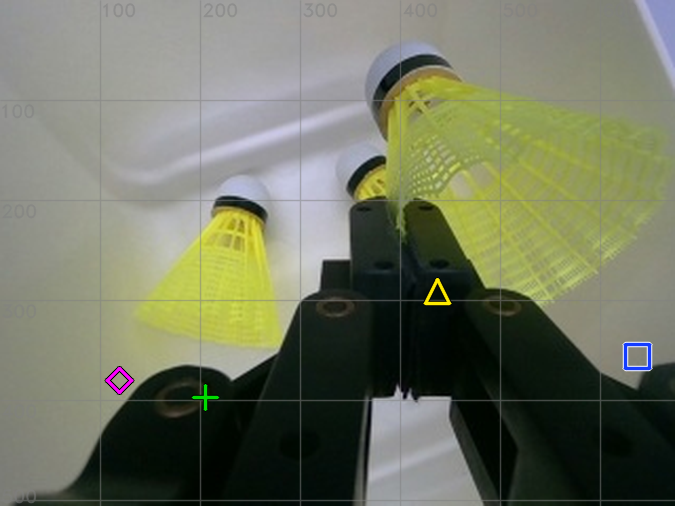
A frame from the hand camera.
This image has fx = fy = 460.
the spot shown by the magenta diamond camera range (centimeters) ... 23.2
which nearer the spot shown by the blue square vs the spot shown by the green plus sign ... spot shown by the green plus sign
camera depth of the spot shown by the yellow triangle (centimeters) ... 8.4
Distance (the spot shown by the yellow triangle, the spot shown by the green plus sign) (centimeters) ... 4.4
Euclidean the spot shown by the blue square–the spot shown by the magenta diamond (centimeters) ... 27.5
